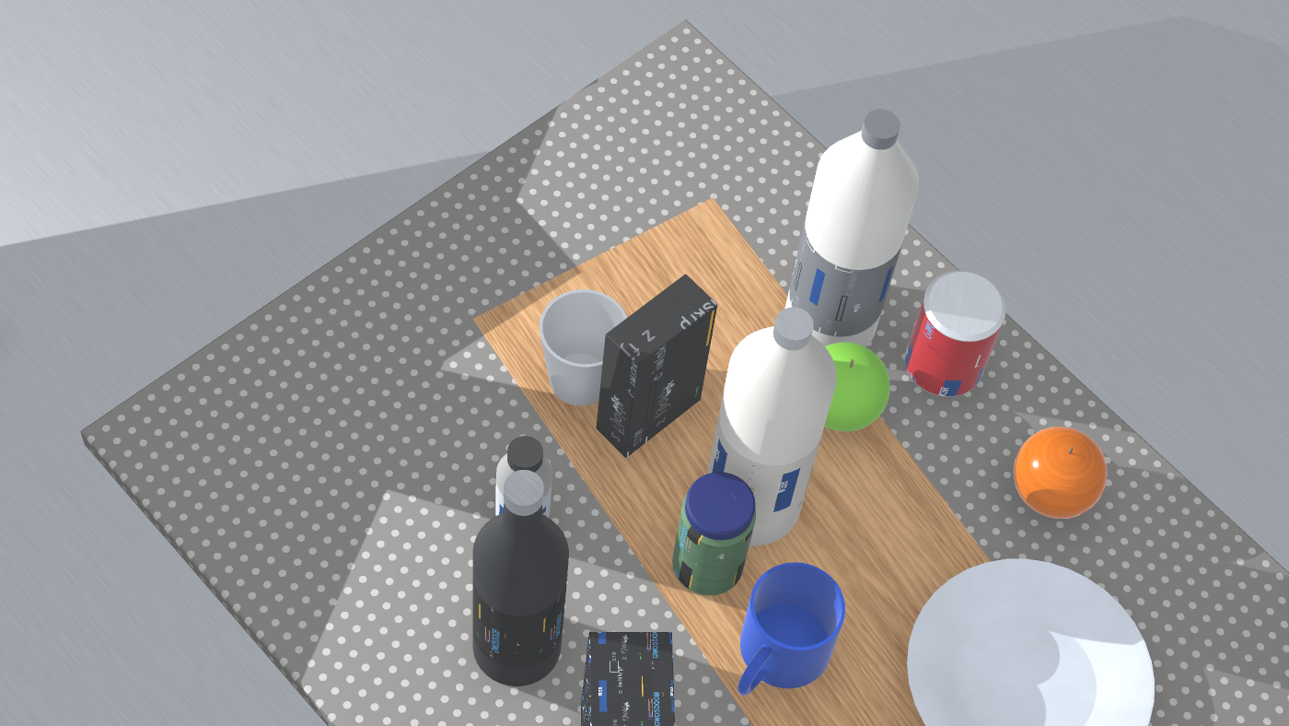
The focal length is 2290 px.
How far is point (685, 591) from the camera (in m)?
2.002
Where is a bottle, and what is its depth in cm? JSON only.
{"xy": [519, 587], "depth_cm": 178.1}
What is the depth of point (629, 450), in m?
2.055
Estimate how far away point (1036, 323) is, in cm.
315.3
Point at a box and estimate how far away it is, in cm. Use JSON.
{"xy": [655, 365], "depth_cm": 194.6}
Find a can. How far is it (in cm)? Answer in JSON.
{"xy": [955, 333], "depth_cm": 202.3}
